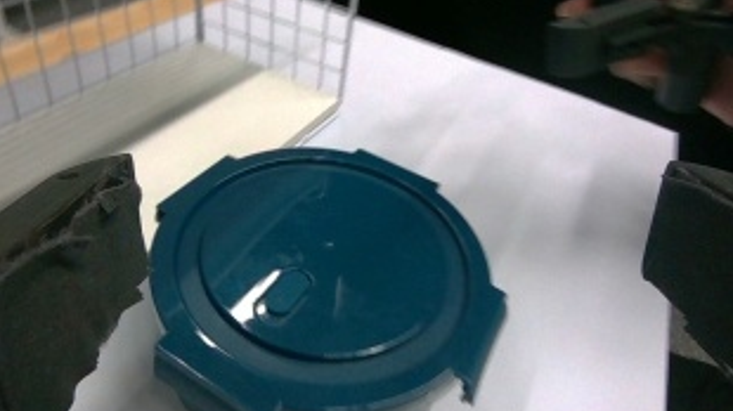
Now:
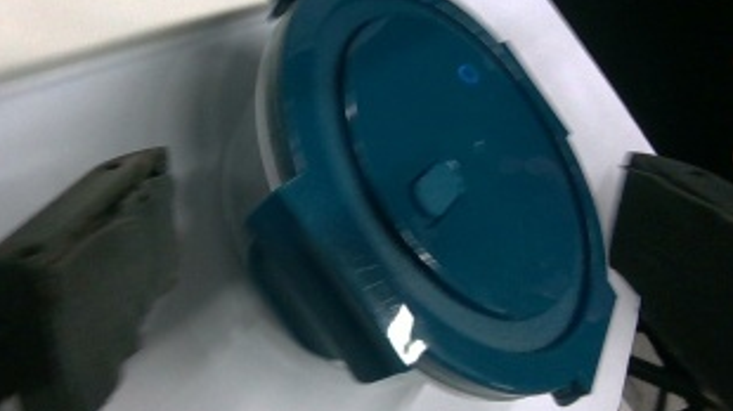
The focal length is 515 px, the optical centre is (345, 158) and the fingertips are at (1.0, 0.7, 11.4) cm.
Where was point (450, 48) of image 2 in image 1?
[297, 182]
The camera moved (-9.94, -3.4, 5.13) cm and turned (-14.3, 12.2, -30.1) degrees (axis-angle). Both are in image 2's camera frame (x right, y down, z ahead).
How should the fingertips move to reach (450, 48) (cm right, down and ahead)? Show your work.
In image 1: (297, 182)
Lens distortion: small
Without the rotation = (297, 182) rotated by (14.3, -12.2, 30.1) degrees = (213, -4)
Parallax in x = 213 - 450 = -237 px
Pixels from centre = 213 - 345 = -132 px
Depth = (focal length · move right - pixels from centre · move ahead) / parallax = (515 · (-9.94) - (-132) · 5.13) / (-237) = (-5119.1 - (-677.16)) / (-237) = -4441.94 / (-237) = 18.7 cm
Right of the camera = (x - centre x) · depth / focal length = (450 - 345) · 18.7 / 515 = 3.8 cm
Down from the camera = (y - centre y) · depth / focal length = (48 - 158) · 18.7 / 515 = -4.0 cm
From the fingertips = (right, down, depth) - fingertips = (3.8, -4.0, 18.7) - (1.0, 0.7, 11.4) = (2.8, -4.7, 7.3) cm
Between the fingers? no
